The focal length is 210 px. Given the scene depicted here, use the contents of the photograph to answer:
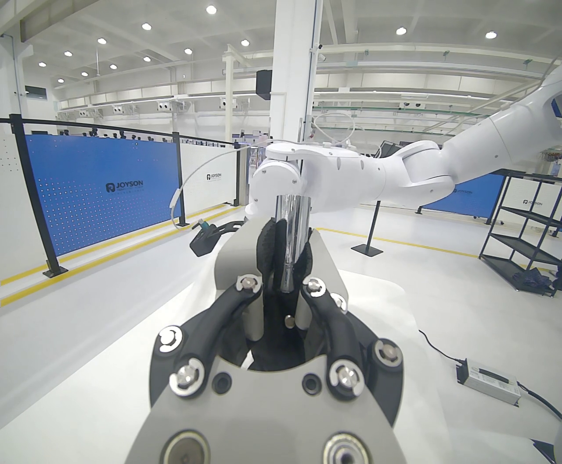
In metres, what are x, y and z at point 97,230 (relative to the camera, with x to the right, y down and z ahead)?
(-1.622, -0.055, 1.924)

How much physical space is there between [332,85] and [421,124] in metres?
2.620

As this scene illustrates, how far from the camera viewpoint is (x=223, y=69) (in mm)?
5493

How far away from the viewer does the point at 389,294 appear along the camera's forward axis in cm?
62.1

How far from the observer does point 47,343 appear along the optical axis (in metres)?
1.020

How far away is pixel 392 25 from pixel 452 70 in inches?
65.11

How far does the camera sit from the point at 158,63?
537.7 centimetres

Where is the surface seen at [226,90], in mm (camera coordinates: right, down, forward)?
(-1112, -3818, 5393)

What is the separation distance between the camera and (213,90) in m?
5.659

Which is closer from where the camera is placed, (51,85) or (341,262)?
(341,262)

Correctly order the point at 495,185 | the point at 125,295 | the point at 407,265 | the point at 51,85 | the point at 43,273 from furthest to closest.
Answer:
the point at 51,85 → the point at 495,185 → the point at 407,265 → the point at 43,273 → the point at 125,295

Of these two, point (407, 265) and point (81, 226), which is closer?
point (81, 226)

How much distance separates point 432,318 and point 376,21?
5.858 meters

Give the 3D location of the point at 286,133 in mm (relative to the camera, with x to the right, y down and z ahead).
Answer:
(389, -2340, 4786)

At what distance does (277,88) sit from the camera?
14.762 ft

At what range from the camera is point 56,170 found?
1.521 metres

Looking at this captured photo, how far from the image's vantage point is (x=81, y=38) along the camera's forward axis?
13.753 ft

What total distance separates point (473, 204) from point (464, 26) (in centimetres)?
364.8

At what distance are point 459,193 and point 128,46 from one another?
8.352 meters

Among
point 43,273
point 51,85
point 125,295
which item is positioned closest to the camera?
point 125,295

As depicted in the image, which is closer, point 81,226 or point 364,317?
point 364,317

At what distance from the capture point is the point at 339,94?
5518mm

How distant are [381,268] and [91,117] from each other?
780.7 centimetres
